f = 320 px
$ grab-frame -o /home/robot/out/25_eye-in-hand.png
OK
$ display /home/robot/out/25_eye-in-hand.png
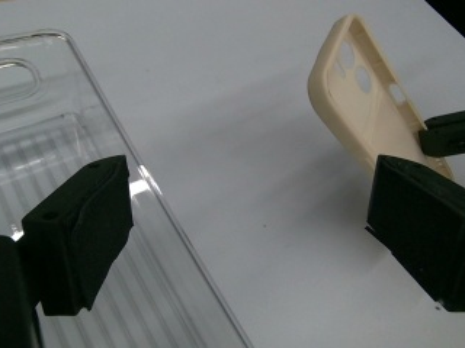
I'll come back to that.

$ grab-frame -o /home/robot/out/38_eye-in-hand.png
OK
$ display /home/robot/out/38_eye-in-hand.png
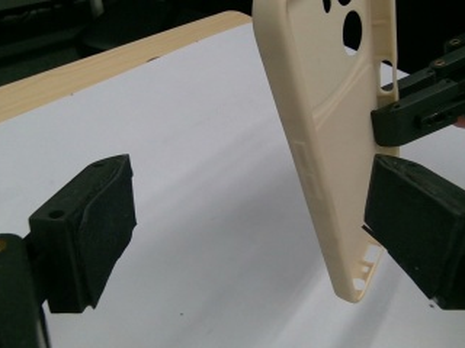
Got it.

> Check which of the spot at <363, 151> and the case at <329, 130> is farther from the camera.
the spot at <363, 151>
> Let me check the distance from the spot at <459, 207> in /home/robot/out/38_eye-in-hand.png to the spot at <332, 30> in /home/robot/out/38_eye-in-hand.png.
81 mm
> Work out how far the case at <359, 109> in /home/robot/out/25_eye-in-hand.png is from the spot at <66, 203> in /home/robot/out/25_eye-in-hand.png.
172 mm
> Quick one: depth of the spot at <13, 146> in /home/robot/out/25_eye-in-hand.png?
212 mm
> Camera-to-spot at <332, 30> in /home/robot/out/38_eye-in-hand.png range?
120 mm
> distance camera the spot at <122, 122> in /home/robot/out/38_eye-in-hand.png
341 mm
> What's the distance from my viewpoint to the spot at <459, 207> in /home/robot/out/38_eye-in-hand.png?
71 mm
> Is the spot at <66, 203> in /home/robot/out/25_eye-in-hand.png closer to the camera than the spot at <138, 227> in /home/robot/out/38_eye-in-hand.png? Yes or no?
yes
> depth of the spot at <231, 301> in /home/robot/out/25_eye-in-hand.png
209 mm
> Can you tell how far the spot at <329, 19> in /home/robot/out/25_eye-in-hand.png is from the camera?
394 mm
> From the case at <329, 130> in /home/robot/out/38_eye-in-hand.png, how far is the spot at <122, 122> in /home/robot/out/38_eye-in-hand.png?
269 mm
